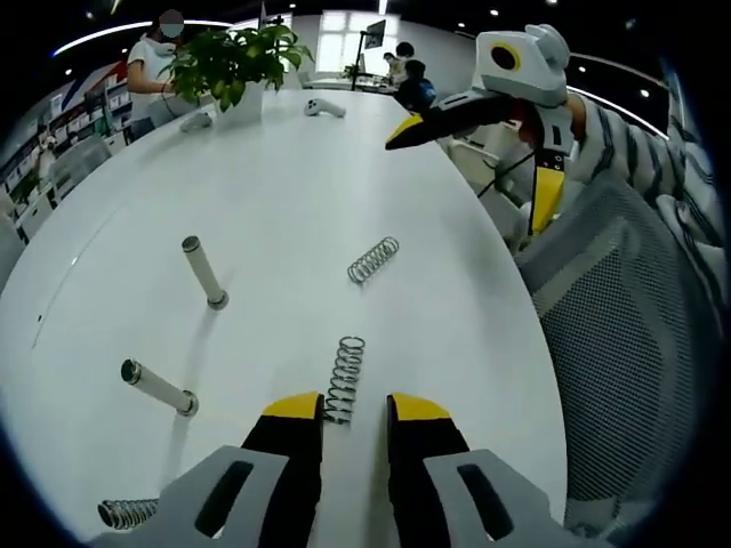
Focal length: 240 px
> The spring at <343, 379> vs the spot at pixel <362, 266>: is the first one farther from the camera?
No
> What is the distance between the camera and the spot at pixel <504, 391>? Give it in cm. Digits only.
13.7
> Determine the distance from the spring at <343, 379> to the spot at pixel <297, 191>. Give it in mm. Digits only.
221
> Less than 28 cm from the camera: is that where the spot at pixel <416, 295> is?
Yes
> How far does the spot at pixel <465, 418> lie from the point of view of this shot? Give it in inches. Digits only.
4.9
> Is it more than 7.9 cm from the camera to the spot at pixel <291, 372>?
Yes
